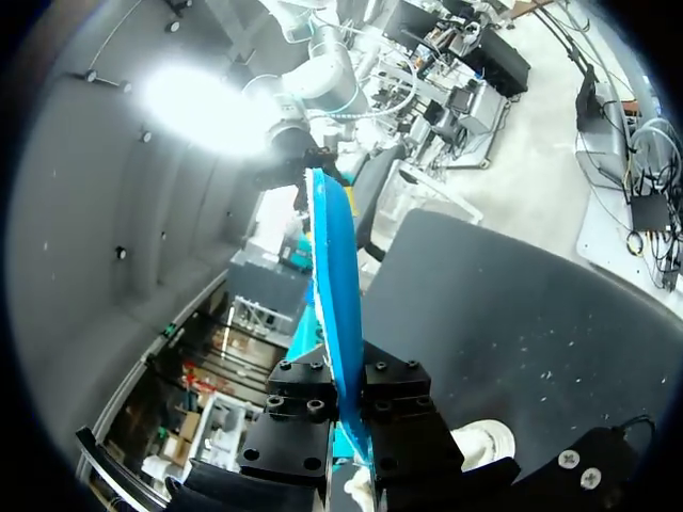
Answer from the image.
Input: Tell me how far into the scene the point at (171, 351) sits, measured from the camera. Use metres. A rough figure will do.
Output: 2.20 metres
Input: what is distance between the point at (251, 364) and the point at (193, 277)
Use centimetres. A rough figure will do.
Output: 192 centimetres
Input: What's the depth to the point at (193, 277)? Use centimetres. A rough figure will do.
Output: 349 centimetres
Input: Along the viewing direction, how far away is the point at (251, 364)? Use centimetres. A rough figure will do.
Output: 320 centimetres
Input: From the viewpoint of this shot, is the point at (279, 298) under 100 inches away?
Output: Yes
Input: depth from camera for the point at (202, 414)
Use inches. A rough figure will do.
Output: 58 inches
